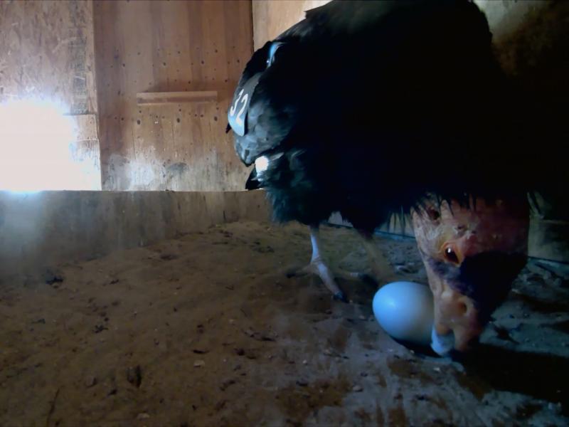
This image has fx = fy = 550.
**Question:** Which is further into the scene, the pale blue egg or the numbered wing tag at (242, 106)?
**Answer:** the numbered wing tag

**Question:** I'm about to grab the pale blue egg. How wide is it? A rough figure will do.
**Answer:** 0.08 m

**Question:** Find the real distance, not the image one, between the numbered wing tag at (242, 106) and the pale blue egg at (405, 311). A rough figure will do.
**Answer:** 0.53 m

